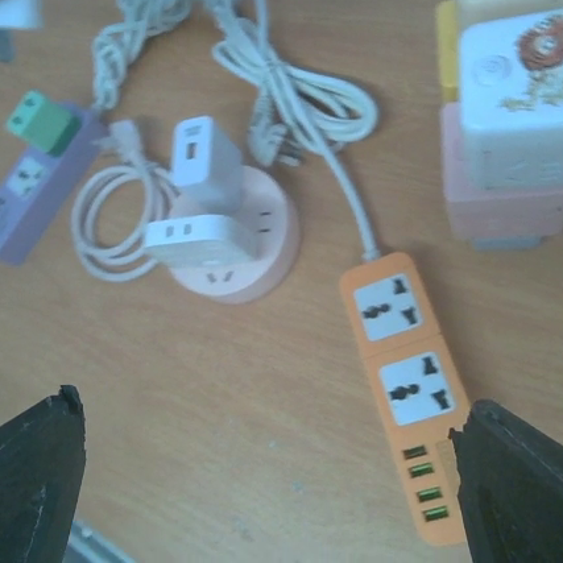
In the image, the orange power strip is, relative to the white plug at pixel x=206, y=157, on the right.
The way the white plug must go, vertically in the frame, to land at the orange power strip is down.
